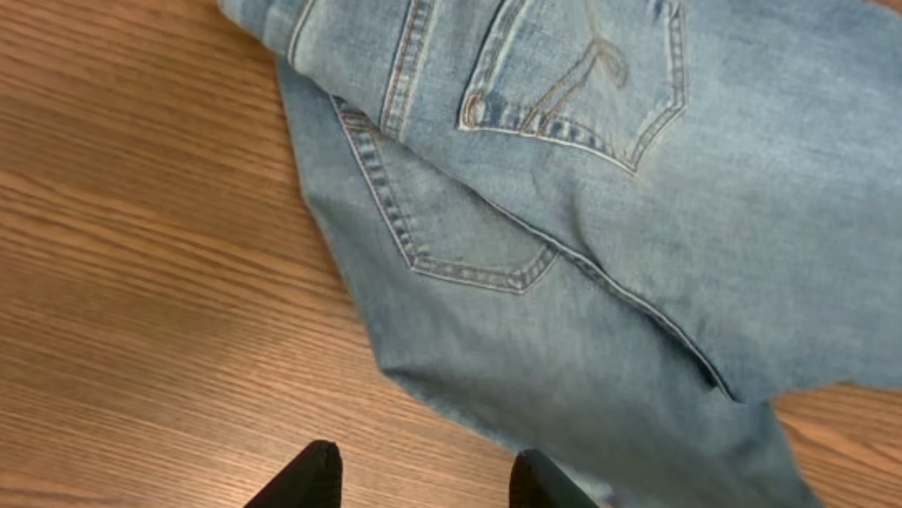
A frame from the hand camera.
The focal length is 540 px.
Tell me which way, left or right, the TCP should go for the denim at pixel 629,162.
right

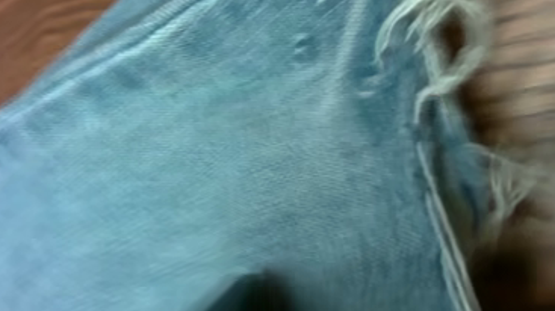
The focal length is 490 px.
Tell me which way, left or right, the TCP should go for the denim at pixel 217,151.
left

